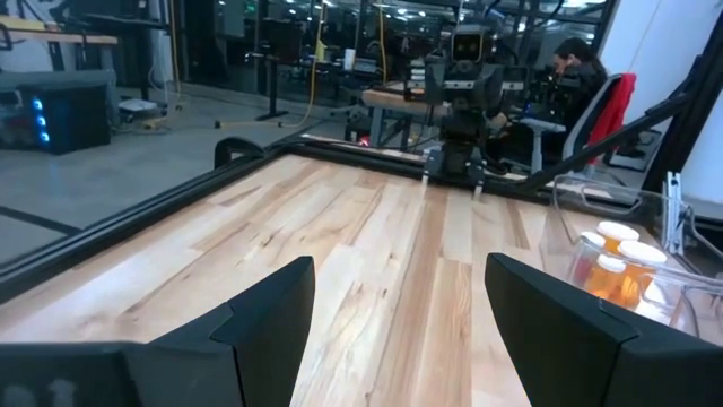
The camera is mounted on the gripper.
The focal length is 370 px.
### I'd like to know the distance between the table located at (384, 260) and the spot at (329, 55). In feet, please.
Around 12.4 feet.

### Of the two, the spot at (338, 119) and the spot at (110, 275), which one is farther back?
The spot at (338, 119).

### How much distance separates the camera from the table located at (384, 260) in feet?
Around 1.5 feet.

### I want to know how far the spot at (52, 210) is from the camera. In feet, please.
Around 6.9 feet.

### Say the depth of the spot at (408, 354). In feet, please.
Around 1.1 feet.

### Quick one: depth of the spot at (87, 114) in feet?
Around 10.1 feet.

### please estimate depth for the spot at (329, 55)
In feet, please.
Around 12.6 feet.

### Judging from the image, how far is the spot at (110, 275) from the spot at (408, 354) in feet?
Around 1.0 feet.

